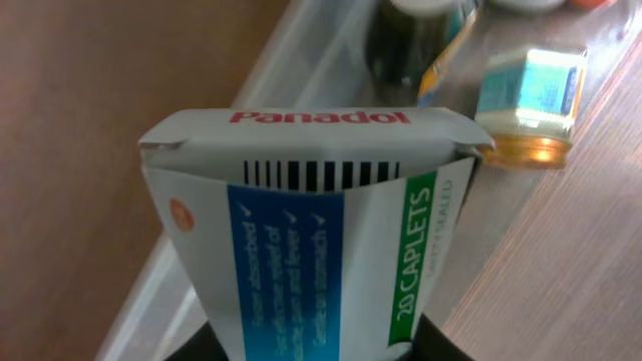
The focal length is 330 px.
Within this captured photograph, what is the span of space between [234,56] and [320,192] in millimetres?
192

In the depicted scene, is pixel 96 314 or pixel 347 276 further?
pixel 96 314

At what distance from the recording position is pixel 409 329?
6.3 centimetres

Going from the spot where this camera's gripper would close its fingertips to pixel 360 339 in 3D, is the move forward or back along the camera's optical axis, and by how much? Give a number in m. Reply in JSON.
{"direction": "back", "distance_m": 0.034}

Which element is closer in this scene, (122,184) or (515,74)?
(515,74)

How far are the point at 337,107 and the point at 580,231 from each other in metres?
0.150

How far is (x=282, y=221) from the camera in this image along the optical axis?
5.1 centimetres

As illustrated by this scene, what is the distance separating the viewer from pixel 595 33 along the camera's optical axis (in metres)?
0.174

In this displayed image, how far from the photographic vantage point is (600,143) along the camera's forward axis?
172 millimetres

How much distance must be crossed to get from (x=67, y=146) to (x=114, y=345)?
150 mm

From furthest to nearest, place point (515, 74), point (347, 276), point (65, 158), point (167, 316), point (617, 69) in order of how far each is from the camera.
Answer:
1. point (65, 158)
2. point (167, 316)
3. point (617, 69)
4. point (515, 74)
5. point (347, 276)

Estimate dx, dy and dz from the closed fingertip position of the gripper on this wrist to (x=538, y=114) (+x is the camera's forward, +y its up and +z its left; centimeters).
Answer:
(4.3, 6.2, -9.4)

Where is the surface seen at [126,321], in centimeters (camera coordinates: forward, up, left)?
(22.7, -9.9, 13.8)

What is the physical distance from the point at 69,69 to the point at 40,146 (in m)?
0.063

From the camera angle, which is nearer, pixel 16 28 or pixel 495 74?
pixel 495 74

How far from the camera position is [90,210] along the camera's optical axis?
236mm

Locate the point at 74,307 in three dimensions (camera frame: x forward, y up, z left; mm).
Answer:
(237, -93, 182)

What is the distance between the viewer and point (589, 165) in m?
0.173

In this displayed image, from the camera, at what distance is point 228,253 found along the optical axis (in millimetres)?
54

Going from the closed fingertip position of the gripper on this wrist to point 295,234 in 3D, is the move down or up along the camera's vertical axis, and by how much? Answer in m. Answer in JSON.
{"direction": "up", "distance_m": 0.025}

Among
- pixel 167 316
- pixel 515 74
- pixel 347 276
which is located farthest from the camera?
pixel 167 316

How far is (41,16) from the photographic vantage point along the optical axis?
249mm

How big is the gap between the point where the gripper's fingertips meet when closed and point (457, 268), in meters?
0.120

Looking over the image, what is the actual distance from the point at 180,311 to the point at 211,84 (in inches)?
6.09

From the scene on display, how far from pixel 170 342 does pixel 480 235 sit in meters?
0.212

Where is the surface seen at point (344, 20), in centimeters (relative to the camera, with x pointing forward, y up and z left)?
(20.1, 10.0, -1.4)

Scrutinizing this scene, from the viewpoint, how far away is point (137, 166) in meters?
0.229
